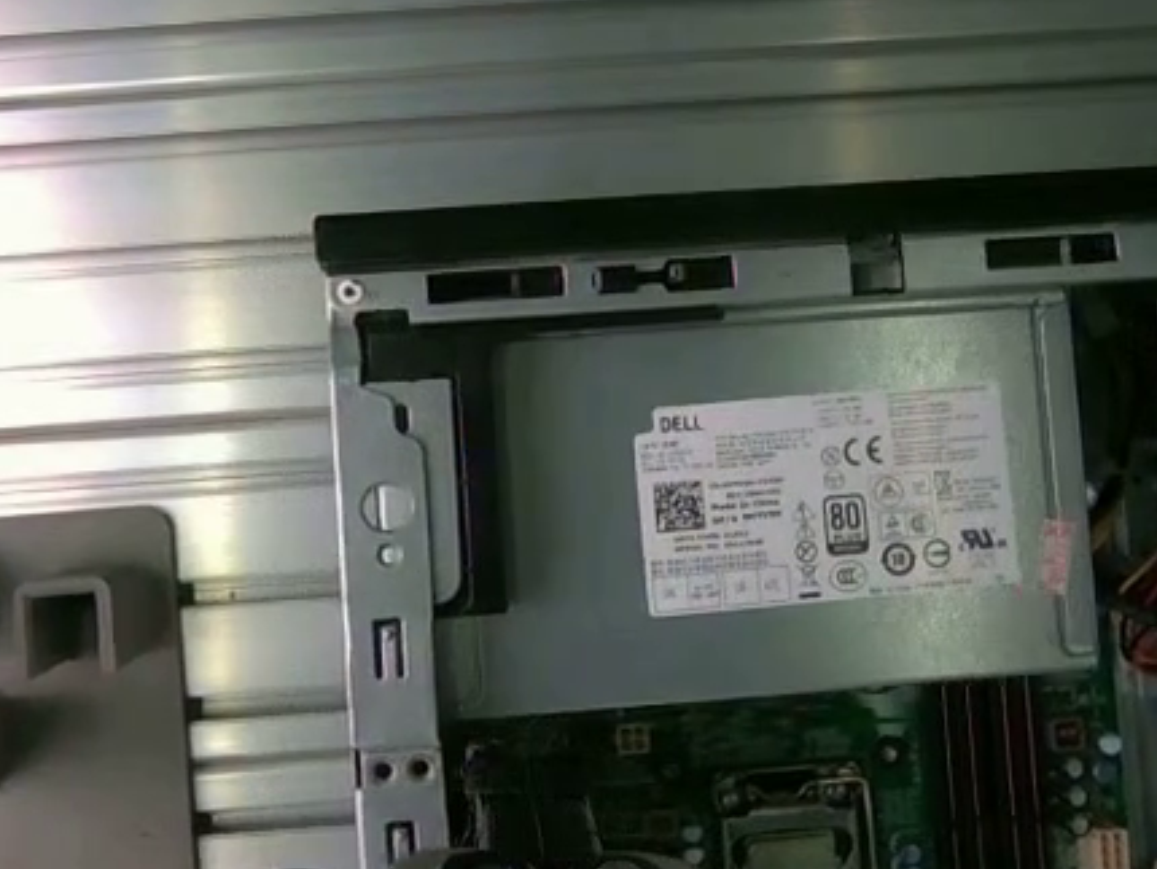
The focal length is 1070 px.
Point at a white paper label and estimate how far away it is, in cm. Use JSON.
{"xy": [808, 499], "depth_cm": 21.7}
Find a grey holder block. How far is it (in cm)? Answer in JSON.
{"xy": [90, 614], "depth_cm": 35.1}
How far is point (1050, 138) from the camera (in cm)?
38.2
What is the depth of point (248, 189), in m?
0.377
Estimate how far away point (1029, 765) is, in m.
0.350
